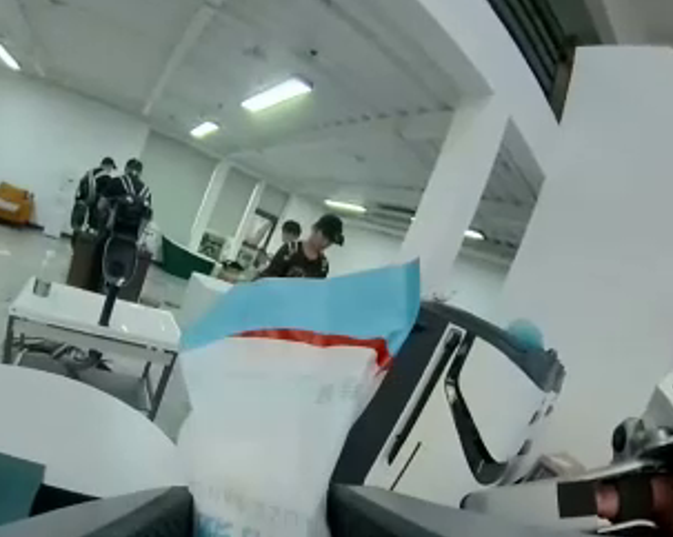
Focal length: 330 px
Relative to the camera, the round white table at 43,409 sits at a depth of thirty-six centimetres.
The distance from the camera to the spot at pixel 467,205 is two hundred fourteen centimetres.
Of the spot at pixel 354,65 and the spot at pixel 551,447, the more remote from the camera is the spot at pixel 354,65.
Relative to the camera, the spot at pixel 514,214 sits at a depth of four hundred fifty-three centimetres.
